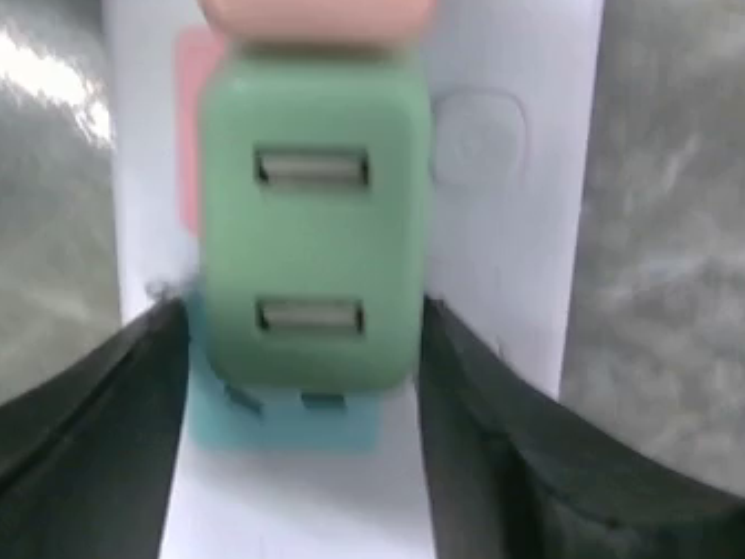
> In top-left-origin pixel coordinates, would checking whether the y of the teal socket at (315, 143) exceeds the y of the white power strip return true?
no
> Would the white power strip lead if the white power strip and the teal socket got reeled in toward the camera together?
no
